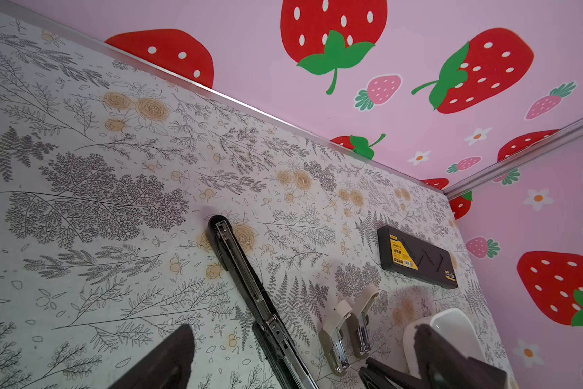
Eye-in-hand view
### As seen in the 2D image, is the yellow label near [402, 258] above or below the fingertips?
Above.

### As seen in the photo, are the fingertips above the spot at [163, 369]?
Yes.

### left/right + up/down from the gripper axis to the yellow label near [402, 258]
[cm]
20.8 cm to the right; 21.9 cm down.

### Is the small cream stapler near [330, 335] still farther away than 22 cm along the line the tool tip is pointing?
No.

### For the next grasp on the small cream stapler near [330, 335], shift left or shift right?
Right.

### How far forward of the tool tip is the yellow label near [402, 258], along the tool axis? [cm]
32.0 cm.

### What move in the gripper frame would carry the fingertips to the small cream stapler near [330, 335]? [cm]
3.6 cm to the right; 20.8 cm down; 14.9 cm forward.

